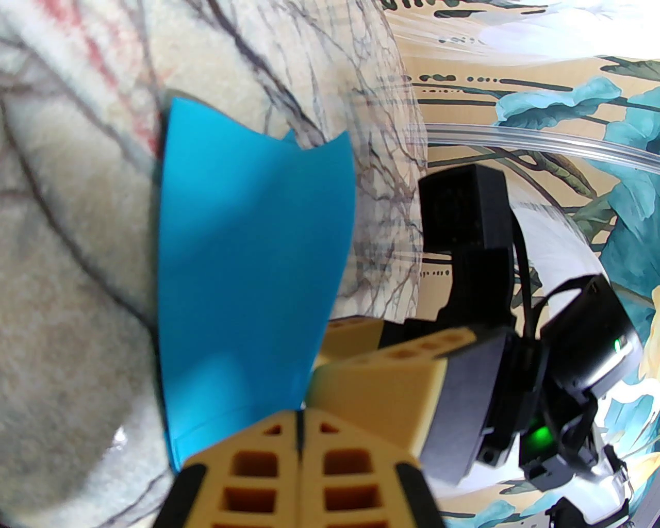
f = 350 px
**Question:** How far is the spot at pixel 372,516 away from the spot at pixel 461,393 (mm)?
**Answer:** 59 millimeters.

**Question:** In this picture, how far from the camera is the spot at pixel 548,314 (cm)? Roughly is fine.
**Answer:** 57 centimeters.

